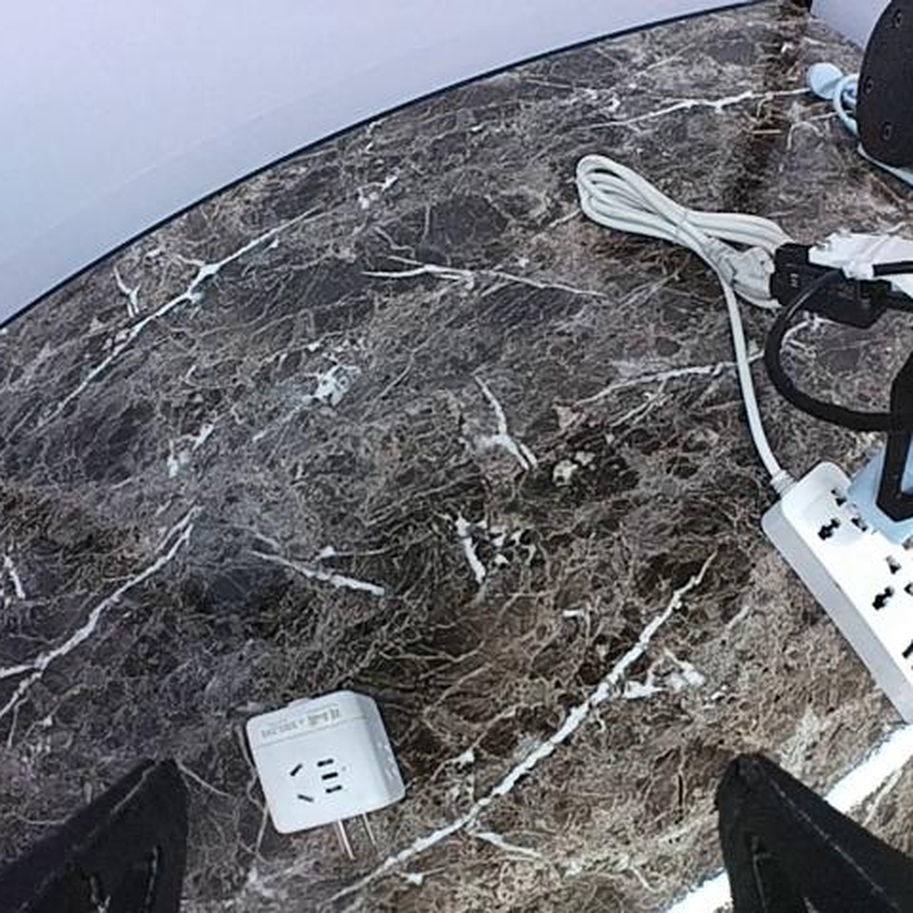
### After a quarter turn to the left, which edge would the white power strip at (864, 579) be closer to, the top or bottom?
Top.

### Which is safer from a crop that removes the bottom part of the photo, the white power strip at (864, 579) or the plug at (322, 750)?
The white power strip.

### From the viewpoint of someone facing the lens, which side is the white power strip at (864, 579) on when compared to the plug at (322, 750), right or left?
Left.

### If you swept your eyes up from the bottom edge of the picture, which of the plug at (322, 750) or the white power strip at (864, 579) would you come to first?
The plug.

